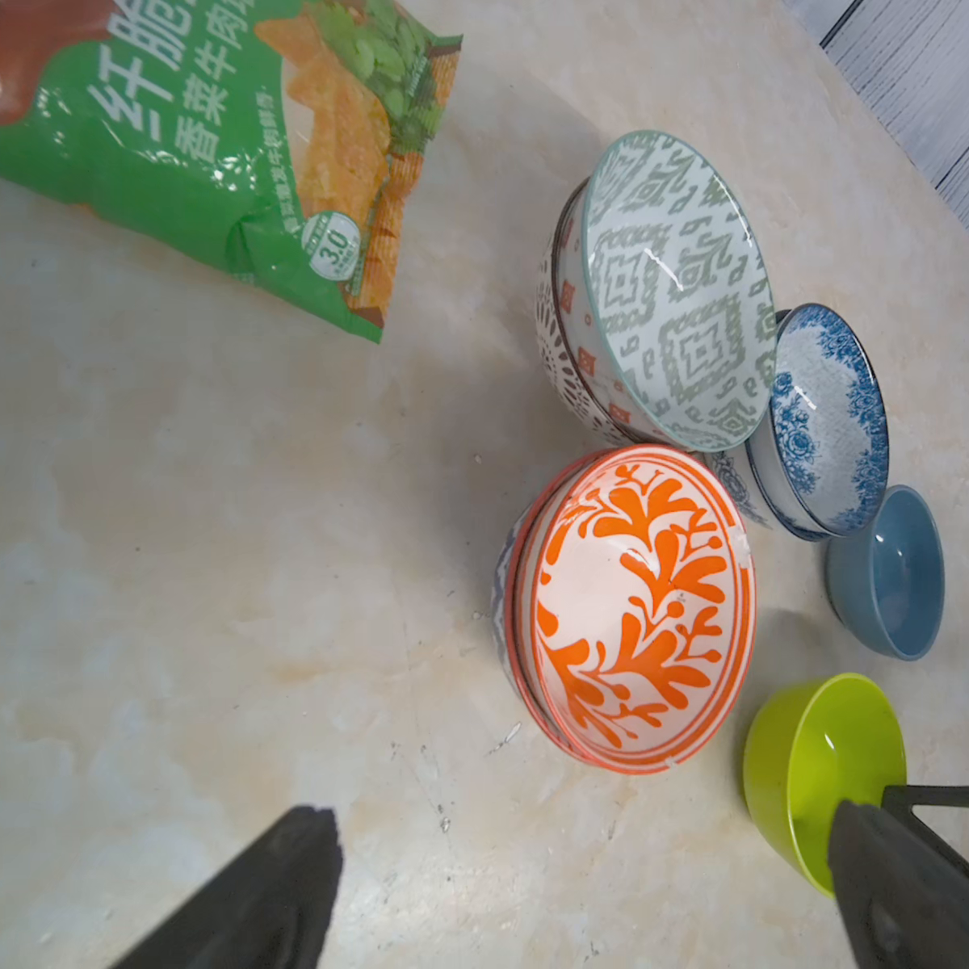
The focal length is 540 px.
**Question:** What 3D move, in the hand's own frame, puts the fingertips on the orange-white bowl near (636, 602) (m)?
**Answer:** You'd move 0.033 m right, 0.059 m down and 0.140 m forward.

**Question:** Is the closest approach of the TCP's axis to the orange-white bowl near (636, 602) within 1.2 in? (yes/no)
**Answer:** no

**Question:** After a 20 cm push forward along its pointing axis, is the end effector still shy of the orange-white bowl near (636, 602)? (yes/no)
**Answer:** no

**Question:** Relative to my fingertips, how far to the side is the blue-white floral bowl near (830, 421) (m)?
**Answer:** Probably 0.160 m right.

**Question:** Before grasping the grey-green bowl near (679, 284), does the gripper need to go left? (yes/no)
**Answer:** no

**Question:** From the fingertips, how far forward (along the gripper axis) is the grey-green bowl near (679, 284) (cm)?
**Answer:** 22.1 cm along the approach axis.

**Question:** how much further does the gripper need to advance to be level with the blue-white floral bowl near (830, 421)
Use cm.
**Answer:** 25.1 cm forward.

